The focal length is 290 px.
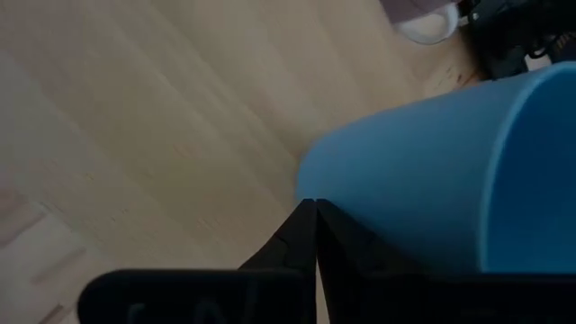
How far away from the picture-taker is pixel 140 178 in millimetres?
120

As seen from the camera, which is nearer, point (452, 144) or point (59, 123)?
point (452, 144)

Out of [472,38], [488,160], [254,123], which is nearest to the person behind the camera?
[488,160]

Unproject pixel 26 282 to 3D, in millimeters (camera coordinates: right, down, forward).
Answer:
(-198, 88, 217)

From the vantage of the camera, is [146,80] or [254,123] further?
[254,123]

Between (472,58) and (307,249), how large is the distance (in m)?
0.497

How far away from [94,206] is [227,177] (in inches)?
2.12

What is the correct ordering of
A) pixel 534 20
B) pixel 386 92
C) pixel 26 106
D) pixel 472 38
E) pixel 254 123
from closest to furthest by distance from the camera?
pixel 26 106
pixel 254 123
pixel 386 92
pixel 534 20
pixel 472 38

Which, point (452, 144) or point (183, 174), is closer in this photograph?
point (452, 144)

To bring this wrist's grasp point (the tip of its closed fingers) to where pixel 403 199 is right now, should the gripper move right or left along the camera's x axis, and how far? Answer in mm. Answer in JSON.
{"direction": "right", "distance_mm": 21}

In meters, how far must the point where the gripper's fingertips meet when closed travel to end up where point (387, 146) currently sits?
0.037

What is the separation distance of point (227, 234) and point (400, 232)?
0.277 feet

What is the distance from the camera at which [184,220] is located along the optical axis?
0.128m

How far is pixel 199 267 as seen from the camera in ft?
0.430

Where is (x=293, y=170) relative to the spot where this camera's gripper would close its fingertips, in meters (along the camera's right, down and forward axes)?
(-0.008, -0.016, 0.044)

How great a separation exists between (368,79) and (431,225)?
0.125 metres

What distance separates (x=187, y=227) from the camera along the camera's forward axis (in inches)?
5.06

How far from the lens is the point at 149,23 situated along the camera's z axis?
0.396 ft

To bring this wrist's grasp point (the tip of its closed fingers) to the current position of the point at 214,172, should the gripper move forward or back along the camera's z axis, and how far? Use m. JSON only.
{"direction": "forward", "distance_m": 0.025}

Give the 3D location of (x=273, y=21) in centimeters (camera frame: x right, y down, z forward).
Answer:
(-0.9, -7.3, 14.7)

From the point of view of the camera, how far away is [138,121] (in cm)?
11.9

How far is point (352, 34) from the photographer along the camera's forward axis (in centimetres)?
17.0

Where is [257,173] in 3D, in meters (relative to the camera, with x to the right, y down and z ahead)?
(-0.016, 0.004, 0.144)

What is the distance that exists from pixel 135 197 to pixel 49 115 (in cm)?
4.2

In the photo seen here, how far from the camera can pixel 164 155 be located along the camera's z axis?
0.407 feet

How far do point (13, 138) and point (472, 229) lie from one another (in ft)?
0.471

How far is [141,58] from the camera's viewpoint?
120 mm
